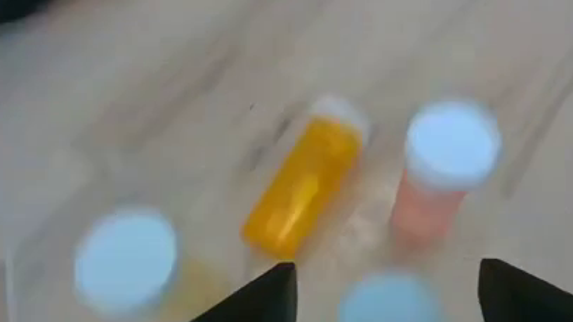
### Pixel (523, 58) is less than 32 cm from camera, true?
yes

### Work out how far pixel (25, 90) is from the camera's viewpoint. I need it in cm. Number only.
23.5

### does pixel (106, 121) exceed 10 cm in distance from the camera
yes

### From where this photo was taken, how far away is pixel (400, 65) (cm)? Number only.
22.2

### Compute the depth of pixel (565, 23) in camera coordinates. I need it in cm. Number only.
22.5

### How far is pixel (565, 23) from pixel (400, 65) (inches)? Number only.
3.6

